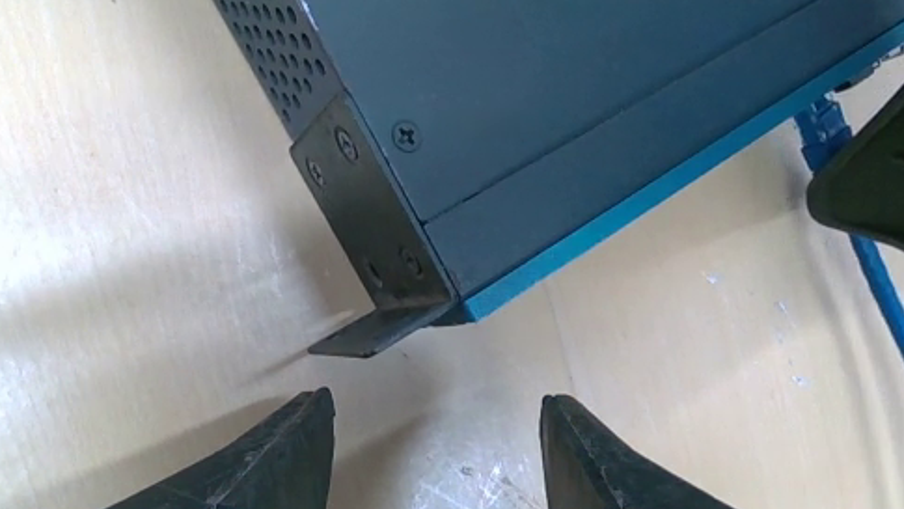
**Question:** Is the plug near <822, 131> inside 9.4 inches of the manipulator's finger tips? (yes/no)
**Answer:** yes

